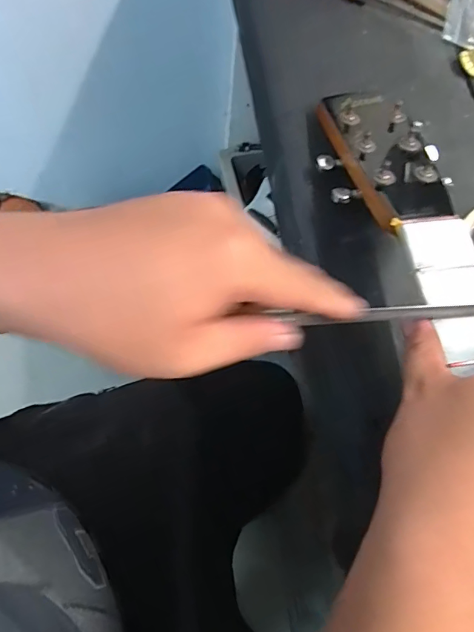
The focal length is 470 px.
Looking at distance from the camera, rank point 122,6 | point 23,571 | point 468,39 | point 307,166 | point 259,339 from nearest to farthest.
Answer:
point 259,339
point 23,571
point 307,166
point 468,39
point 122,6

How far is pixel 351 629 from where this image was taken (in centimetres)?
19.3

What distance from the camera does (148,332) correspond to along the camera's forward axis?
0.204m

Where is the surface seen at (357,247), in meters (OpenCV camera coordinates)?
(0.098, -0.053, 0.373)

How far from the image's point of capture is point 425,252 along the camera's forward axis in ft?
0.964

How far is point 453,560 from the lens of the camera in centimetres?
17.9

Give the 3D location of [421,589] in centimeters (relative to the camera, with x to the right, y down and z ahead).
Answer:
(7.6, 11.4, 18.0)

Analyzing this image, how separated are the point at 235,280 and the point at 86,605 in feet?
0.896

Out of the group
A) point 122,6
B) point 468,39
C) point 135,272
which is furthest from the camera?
point 122,6

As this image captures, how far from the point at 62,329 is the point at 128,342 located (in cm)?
2.8

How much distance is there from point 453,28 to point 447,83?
0.055 metres

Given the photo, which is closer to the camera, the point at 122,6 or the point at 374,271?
the point at 374,271

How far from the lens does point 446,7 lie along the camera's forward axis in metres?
0.462

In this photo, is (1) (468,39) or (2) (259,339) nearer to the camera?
(2) (259,339)

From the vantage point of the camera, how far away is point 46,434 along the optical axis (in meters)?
0.464

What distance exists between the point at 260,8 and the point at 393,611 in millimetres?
517

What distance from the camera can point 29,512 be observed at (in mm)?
342

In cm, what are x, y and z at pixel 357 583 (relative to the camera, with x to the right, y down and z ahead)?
(5.5, 12.4, 20.2)

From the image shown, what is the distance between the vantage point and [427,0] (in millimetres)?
473

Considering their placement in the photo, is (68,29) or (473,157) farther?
(68,29)

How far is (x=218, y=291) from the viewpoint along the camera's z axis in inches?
8.01

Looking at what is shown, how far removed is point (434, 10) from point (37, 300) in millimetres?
483

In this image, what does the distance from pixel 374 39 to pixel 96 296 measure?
394 mm
